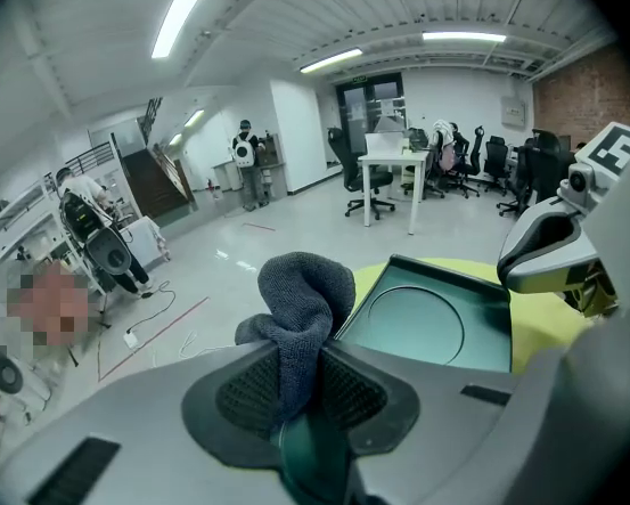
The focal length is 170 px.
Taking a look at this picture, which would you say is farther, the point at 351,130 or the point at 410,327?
the point at 351,130

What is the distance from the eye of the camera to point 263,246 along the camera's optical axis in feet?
6.349

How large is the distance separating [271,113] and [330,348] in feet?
13.252

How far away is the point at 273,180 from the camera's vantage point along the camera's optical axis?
3.336m

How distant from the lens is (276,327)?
91 mm

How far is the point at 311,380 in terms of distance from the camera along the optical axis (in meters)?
0.087

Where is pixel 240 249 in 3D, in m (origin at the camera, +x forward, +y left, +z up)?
(1.962, 0.888, 0.044)

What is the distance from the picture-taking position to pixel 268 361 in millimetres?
79

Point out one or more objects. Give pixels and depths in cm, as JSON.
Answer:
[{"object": "dark cloth", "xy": [303, 292], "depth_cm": 9.8}]

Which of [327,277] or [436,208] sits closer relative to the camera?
[327,277]

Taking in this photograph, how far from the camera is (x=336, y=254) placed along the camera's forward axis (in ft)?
5.368

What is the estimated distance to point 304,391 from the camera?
0.085m

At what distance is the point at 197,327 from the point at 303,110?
4.528m

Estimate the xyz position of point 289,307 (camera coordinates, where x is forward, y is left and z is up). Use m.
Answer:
(0.093, 0.014, -0.031)

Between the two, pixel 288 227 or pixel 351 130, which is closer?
pixel 288 227

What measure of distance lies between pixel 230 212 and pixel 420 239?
3.392 metres

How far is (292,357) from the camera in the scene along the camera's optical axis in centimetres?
8.3

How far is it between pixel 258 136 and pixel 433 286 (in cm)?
424.4
